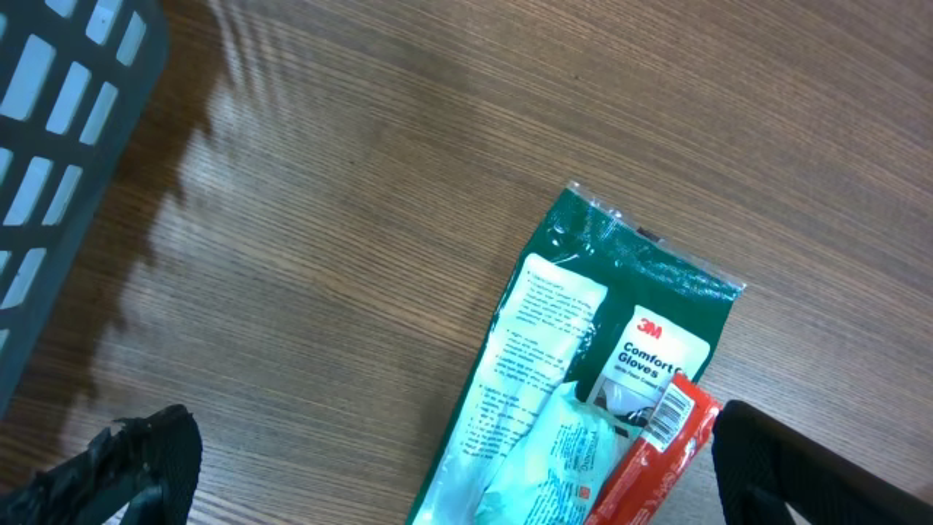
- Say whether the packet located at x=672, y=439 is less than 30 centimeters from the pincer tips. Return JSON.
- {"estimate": true}
